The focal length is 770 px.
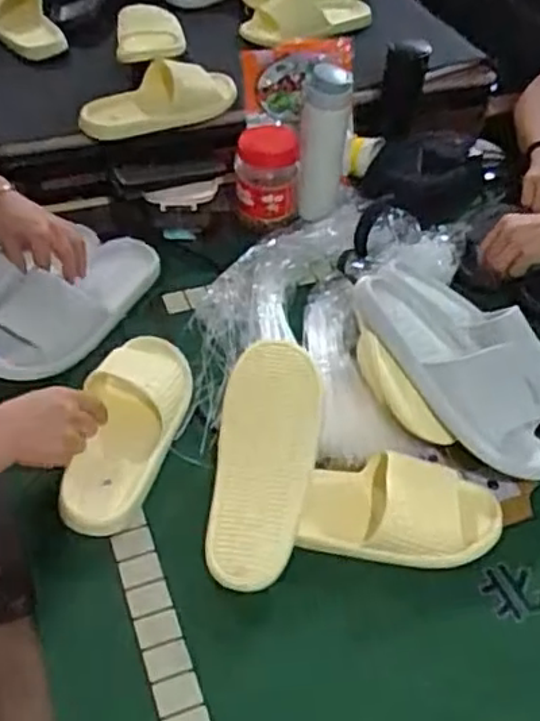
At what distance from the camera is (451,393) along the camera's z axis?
0.811 meters

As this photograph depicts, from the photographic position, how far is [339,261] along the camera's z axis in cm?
101.6

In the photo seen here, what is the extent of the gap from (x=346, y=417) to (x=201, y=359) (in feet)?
0.650

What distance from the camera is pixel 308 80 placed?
3.224 ft

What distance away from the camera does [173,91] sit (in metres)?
1.085

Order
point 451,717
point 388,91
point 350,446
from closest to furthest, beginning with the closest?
point 451,717
point 350,446
point 388,91

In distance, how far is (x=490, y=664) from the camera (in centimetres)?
70.2

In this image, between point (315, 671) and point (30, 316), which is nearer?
point (315, 671)

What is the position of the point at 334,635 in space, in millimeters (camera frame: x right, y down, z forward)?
(57, 246, 707)

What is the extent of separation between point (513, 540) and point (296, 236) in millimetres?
477

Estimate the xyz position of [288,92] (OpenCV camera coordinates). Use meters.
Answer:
(0.027, -0.396, 1.125)

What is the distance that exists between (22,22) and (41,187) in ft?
1.067

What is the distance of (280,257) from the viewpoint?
0.998 metres

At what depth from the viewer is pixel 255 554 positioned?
0.737 metres

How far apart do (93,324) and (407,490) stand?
1.325 ft

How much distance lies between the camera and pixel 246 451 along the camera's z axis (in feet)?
2.602

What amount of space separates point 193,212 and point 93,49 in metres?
0.296

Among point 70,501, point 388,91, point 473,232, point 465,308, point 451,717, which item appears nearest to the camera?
point 451,717

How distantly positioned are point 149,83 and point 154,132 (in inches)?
4.06

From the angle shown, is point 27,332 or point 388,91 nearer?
point 27,332

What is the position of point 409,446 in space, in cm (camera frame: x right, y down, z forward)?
(14.6, 9.0, 82.2)

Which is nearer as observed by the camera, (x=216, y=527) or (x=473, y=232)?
(x=216, y=527)

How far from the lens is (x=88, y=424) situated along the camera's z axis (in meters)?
0.780
